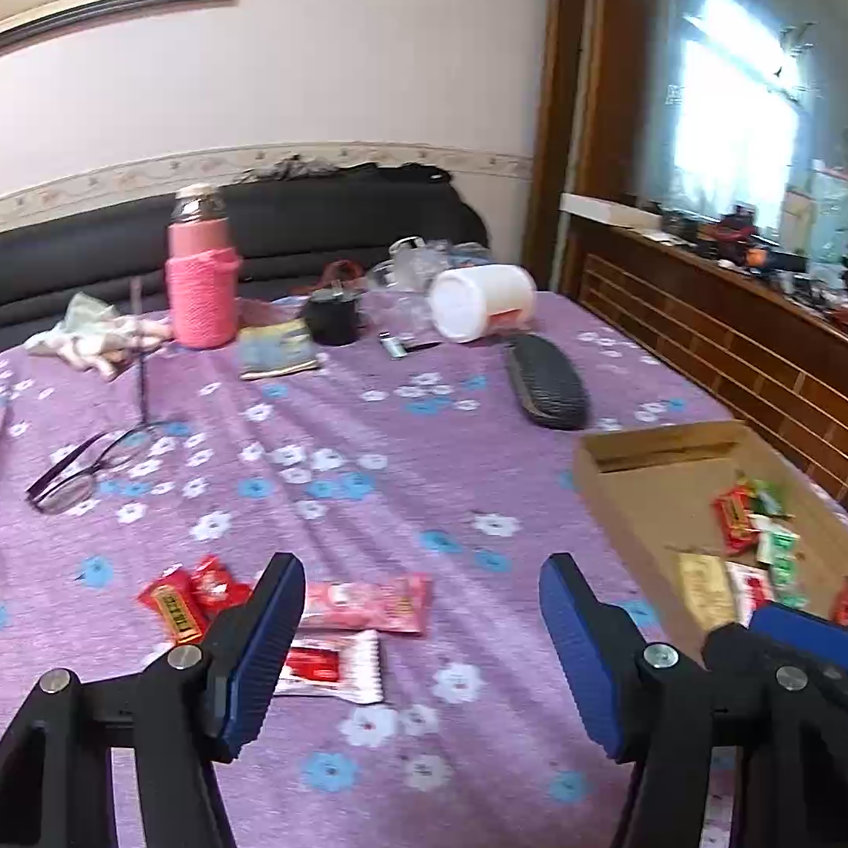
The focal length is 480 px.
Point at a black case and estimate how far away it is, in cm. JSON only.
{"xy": [545, 382], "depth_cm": 41.6}
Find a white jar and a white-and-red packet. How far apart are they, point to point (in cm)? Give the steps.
White jar: at (482, 301), depth ≈ 50.3 cm
White-and-red packet: at (334, 664), depth ≈ 20.7 cm
Gap across the image ≈ 28.1 cm
Depth gap = 50.3 − 20.7 = 29.6 cm
Total distance = √(gap across the image² + depth gap²) = √(28.1² + 29.6²) = 40.8 cm
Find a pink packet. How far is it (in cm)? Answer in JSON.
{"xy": [365, 604], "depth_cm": 23.1}
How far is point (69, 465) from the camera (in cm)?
31.3
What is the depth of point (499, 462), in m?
0.368
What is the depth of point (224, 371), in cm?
45.8
